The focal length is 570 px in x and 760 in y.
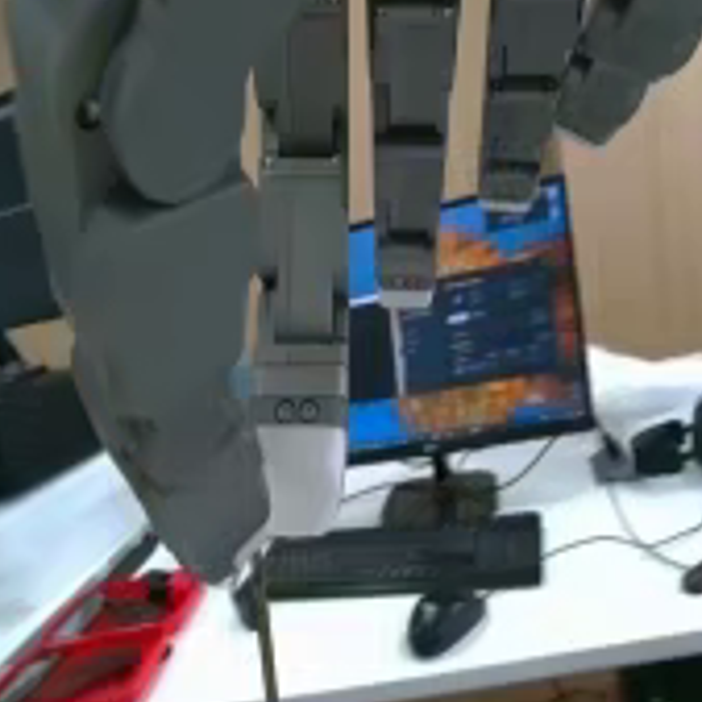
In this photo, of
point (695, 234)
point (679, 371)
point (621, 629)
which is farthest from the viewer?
point (695, 234)

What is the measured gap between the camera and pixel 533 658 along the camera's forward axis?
60.9 cm

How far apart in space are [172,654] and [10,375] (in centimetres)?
62.5

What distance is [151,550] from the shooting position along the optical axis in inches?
51.49

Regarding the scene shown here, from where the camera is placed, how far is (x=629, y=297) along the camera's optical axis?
232.8 cm

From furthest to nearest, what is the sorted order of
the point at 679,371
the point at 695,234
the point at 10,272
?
the point at 695,234 → the point at 10,272 → the point at 679,371

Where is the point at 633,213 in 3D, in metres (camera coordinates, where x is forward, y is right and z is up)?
(2.288, 1.173, 0.429)

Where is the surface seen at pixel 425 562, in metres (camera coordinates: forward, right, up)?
(0.817, 0.108, -0.228)

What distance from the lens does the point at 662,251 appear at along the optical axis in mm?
2297

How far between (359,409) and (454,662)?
17.44 inches

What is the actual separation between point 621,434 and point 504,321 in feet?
0.90

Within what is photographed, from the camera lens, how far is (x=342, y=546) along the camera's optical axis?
0.92m

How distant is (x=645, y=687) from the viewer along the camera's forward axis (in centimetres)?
93.1

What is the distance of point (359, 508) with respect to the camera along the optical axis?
3.531 feet

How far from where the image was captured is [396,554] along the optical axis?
85.2 cm

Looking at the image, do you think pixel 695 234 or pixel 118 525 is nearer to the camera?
pixel 118 525

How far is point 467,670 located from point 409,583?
0.555 feet

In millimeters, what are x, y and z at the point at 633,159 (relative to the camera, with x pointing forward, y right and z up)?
(2266, 1164, 594)

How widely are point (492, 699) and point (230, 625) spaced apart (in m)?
1.26

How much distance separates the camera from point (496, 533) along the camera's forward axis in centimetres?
84.2

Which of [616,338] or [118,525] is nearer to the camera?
[118,525]

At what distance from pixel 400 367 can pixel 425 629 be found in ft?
1.36

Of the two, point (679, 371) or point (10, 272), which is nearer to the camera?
point (679, 371)
